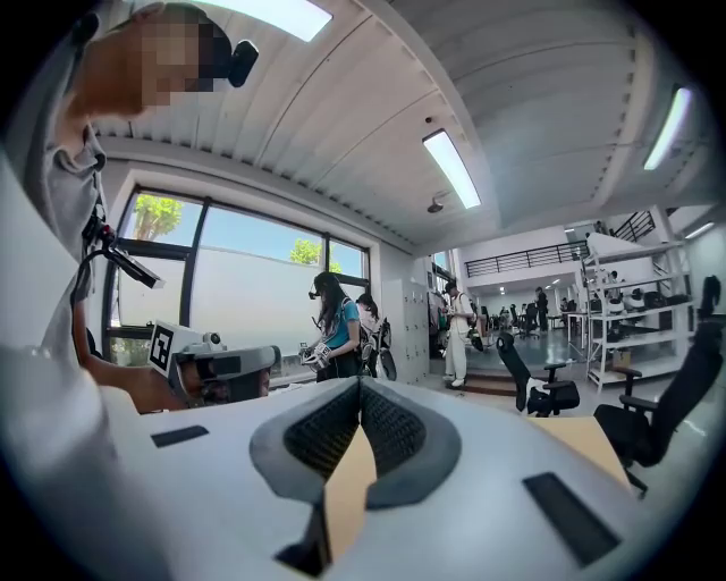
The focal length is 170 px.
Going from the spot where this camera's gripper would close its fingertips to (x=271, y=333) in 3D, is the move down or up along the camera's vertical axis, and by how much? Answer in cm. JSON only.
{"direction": "down", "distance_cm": 44.0}

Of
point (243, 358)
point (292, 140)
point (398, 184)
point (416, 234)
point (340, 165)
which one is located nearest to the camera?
point (243, 358)

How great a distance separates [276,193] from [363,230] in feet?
4.741

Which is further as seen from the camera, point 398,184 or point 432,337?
point 432,337

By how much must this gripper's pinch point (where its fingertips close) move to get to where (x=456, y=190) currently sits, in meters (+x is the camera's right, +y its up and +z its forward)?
(1.004, 1.138, 1.396)

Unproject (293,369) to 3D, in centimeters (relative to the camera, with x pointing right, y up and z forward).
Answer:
(-92.6, -103.2, 213.9)

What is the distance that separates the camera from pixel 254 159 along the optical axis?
1384 mm

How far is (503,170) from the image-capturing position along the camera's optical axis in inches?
56.66

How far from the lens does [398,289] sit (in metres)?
2.616

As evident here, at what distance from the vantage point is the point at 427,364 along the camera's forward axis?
2917 millimetres

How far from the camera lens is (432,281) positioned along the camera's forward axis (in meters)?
4.397

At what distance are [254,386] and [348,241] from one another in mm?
2902

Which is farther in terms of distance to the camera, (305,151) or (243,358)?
(305,151)

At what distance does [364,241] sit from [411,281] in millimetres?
1058

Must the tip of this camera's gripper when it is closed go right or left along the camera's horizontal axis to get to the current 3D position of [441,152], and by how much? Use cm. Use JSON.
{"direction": "right", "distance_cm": 65.8}

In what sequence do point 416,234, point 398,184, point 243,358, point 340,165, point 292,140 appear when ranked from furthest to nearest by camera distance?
point 416,234 > point 398,184 > point 340,165 > point 292,140 > point 243,358

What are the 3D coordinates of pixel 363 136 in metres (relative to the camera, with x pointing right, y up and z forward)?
(0.021, 1.469, 1.276)

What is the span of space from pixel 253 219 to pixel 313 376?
90.67 inches

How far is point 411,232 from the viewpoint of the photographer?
3.143 meters

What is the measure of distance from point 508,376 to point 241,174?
4.629m

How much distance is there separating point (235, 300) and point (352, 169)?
199.3 cm

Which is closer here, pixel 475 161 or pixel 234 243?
pixel 475 161

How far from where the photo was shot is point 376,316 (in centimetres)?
237.3

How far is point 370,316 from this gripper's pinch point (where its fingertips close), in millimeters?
2213

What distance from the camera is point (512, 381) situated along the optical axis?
2.061 metres

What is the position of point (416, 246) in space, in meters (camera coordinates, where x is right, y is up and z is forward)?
(1.232, 1.039, 3.637)

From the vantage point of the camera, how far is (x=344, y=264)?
287.3 cm
